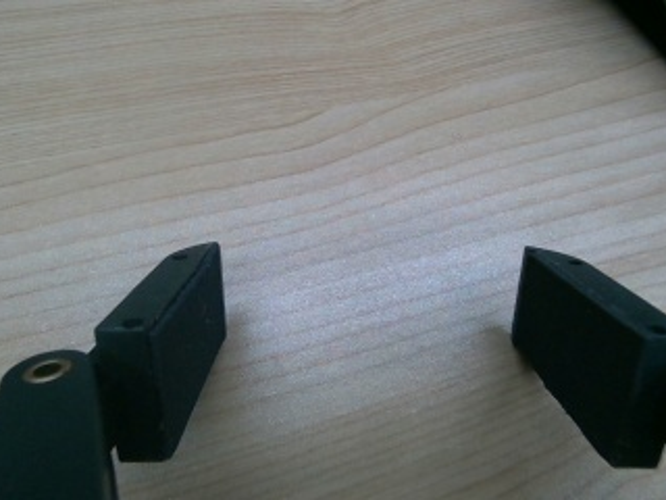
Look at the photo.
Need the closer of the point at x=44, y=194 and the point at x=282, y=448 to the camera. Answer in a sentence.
Comparing how far the point at x=44, y=194 and the point at x=282, y=448 are from the camera, the nearer is the point at x=282, y=448.

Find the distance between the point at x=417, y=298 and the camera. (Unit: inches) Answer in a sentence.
In camera coordinates, the point at x=417, y=298 has a depth of 4.5 inches.

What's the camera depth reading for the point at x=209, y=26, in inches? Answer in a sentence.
From the viewpoint of this photo, the point at x=209, y=26 is 6.4 inches away.

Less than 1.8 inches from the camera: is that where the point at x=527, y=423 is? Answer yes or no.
no

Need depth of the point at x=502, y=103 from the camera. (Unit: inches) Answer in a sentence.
The point at x=502, y=103 is at a depth of 5.8 inches.

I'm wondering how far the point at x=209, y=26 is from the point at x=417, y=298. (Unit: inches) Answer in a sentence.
Measured point to point, the point at x=417, y=298 and the point at x=209, y=26 are 4.9 inches apart.

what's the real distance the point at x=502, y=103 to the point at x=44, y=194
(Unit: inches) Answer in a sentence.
The estimated distance from the point at x=44, y=194 to the point at x=502, y=103 is 5.6 inches.

